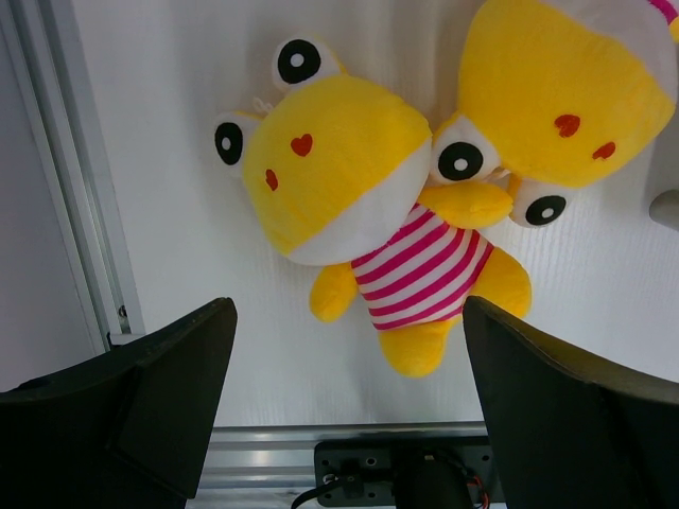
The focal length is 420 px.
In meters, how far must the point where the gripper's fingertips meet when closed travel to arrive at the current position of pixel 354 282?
0.109

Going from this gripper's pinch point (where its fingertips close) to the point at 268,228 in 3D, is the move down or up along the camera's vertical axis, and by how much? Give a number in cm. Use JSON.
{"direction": "up", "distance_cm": 3.4}

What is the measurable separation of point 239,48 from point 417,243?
0.539ft

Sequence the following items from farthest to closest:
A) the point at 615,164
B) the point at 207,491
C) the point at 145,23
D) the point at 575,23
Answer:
the point at 207,491 > the point at 145,23 > the point at 615,164 > the point at 575,23

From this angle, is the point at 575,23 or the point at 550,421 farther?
the point at 575,23

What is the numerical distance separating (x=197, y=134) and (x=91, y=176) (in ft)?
0.310

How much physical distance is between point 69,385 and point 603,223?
326 mm

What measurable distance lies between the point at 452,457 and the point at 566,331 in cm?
14.7

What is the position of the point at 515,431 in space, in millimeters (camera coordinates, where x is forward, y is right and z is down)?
(103, 42, 44)

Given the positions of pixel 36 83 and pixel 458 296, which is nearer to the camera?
pixel 458 296

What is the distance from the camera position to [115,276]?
13.14 inches

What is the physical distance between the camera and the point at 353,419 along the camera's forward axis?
35.8 cm

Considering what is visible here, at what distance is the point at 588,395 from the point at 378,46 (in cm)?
24.2

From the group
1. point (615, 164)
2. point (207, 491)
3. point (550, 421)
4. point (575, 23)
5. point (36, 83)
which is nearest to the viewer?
point (550, 421)

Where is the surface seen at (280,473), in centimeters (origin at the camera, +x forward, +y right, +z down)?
(37.8, -5.9, 20.1)

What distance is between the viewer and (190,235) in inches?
11.84

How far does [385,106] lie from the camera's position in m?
0.207

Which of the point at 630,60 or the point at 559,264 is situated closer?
the point at 630,60

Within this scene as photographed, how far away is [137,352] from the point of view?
94 millimetres

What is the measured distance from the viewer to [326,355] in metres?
0.335

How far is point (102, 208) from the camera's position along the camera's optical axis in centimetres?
31.1

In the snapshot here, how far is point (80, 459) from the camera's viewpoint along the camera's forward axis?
6.6 centimetres

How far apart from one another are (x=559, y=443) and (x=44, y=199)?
36.4cm

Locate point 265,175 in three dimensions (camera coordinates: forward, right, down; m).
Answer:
(0.212, -0.041, -0.041)

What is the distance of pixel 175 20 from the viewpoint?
252 mm

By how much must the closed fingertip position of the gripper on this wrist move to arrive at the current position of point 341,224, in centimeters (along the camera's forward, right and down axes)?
(6.3, -0.3, -3.5)

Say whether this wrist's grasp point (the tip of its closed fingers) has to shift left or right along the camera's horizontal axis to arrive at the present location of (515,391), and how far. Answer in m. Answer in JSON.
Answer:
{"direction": "right", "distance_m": 0.041}
